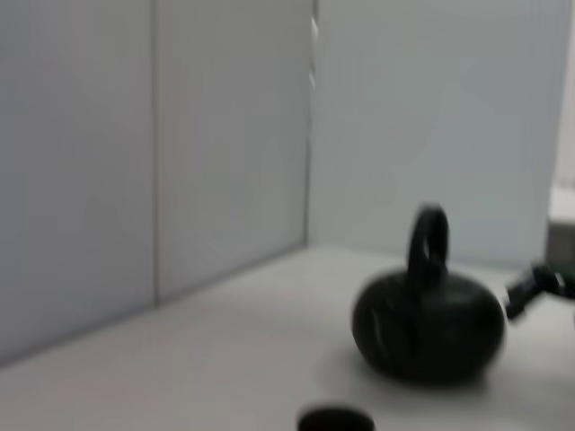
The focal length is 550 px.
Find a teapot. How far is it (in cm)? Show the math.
Position in the image: (428, 328)
Opposite edges: (387, 274), (495, 352)
Size in the image = √((495 - 387)² + (352 - 274)²) = 133 px
Real size ≈ 11.1 cm
Distance = focal length · real size / size in the image = 550 · 11.1 / 133 = 45.9 cm
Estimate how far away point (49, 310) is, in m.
0.547
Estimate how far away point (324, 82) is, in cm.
97.4
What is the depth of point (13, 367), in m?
0.509
